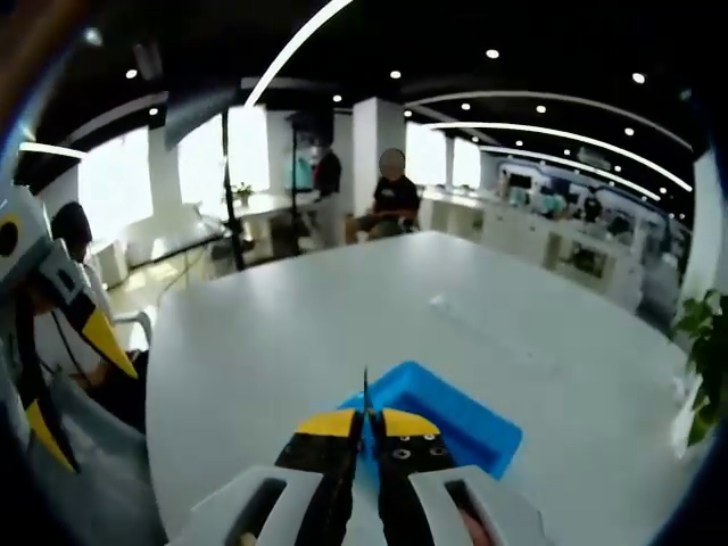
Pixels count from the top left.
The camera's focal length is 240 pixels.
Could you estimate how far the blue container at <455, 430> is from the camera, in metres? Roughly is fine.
roughly 0.24 metres

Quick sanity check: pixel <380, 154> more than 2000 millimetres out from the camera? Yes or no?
yes

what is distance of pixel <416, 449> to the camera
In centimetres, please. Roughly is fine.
roughly 7 centimetres

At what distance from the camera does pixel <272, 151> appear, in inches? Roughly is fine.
roughly 135 inches

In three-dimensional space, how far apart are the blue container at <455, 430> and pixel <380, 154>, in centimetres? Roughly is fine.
roughly 387 centimetres

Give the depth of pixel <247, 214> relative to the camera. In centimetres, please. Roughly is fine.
roughly 187 centimetres

